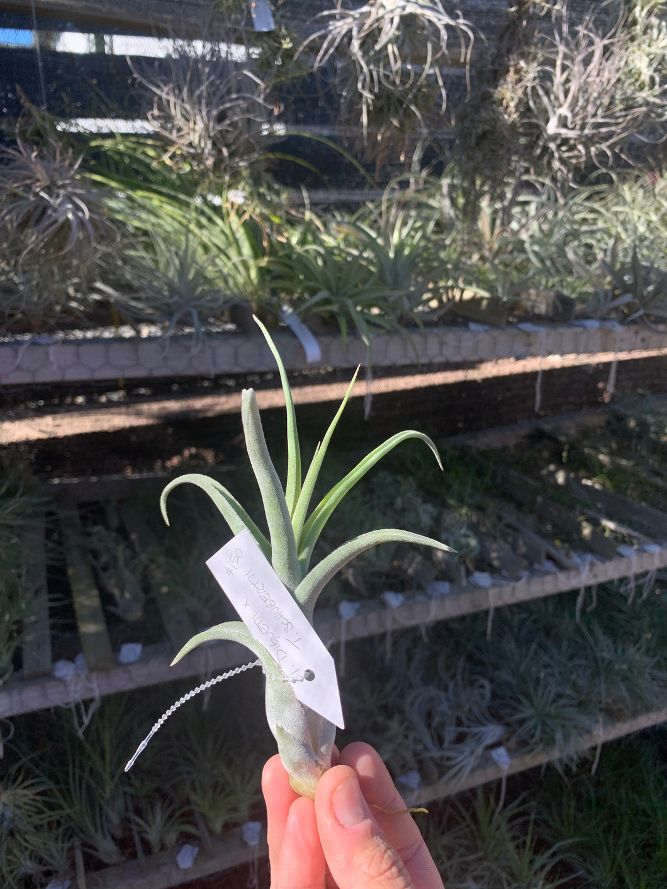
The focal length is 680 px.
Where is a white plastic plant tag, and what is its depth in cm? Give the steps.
Pixel: (277, 623)
Edges: (226, 543), (343, 726)
Apparent span = sqrt((343 - 226)^2 + (726 - 543)^2) = 217 px
Real span ≈ 6.1 cm
Depth = focal length * real span / apparent span = 680 * 6.1 / 217 = 19.1 cm
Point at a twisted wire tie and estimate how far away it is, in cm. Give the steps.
Pixel: (183, 701)
Edges: (124, 769), (260, 660)
Apparent span = sqrt((260 - 124)^2 + (769 - 660)^2) = 174 px
Real span ≈ 5.3 cm
Depth = focal length * real span / apparent span = 680 * 5.3 / 174 = 20.7 cm
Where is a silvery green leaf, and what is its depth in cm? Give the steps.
Pixel: (269, 494)
Edges: (245, 389), (292, 590)
Apparent span = sqrt((292 - 245)^2 + (590 - 389)^2) = 206 px
Real span ≈ 5.8 cm
Depth = focal length * real span / apparent span = 680 * 5.8 / 206 = 19.1 cm
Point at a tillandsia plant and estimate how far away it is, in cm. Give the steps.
Pixel: (295, 563)
Edges: (267, 331), (292, 783)
Apparent span = sqrt((292 - 267)^2 + (783 - 331)^2) = 453 px
Real span ≈ 13.7 cm
Depth = focal length * real span / apparent span = 680 * 13.7 / 453 = 20.6 cm
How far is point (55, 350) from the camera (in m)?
0.295
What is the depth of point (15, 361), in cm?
28.8
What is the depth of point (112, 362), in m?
0.305
